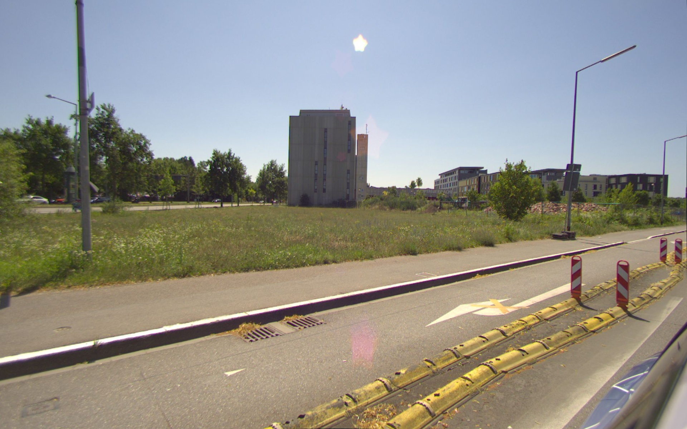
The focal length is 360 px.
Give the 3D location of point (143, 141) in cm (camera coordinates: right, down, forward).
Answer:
(-2099, -721, 3821)

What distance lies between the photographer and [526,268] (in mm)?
9356

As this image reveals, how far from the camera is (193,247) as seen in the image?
7957 millimetres

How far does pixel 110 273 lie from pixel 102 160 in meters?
35.7

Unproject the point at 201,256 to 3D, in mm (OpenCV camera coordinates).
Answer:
(-2993, 967, 7767)

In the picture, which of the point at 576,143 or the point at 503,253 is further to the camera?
the point at 576,143

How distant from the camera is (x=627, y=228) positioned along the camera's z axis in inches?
1015

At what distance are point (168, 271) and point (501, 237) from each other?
12349mm

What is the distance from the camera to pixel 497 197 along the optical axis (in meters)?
30.8

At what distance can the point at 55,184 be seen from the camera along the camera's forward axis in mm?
62622

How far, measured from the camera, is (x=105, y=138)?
117 feet

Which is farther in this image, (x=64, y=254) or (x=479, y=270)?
(x=479, y=270)

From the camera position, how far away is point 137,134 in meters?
39.2

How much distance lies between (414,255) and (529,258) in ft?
11.3

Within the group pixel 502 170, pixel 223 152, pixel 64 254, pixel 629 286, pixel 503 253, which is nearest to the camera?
pixel 64 254

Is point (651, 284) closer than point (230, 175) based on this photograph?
Yes

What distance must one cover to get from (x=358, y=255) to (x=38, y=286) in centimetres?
624

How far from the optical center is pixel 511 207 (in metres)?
29.3

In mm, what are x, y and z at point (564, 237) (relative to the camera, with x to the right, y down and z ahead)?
(10344, 1221, 16322)

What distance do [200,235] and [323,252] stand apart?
534 centimetres

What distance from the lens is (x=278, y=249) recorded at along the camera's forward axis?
27.6ft

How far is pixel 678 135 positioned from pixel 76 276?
47.9 m

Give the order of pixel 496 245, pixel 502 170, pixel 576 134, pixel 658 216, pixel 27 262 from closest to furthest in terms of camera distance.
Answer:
pixel 27 262 < pixel 496 245 < pixel 576 134 < pixel 502 170 < pixel 658 216
